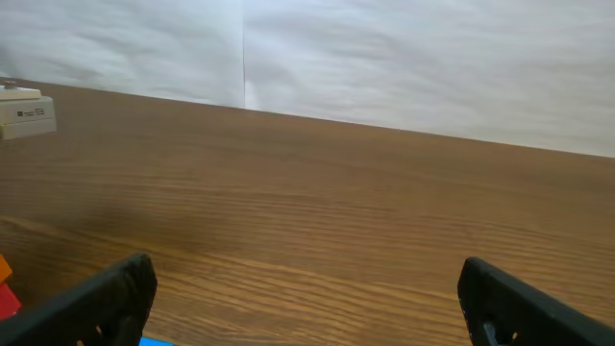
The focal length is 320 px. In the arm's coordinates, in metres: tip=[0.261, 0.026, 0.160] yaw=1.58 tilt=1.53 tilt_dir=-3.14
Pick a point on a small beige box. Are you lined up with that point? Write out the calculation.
Small beige box: at (27, 110)
Where the gripper would land if lowered vertically: below the image
Error right in the image ~ -0.186 m
Error up in the image ~ 0.126 m
Image right, in the arm's axes = (cos(yaw), sin(yaw)) = (cos(1.58), sin(1.58)) = (-0.009, 1.000)
Image up, in the arm's axes = (-sin(yaw), cos(yaw)) = (-1.000, -0.009)
Move = error right * image right + error up * image up = -0.186 * (-0.009, 1.000) + 0.126 * (-1.000, -0.009) = (-0.124, -0.187) m
New position = tip + move = (0.261, 0.026) + (-0.124, -0.187) = (0.137, -0.161) m
Length of the move = sqrt((-0.124)**2 + (-0.187)**2) = 0.224 m
Lined up (within 0.02 m)? 0.224 >= 0.02, so no
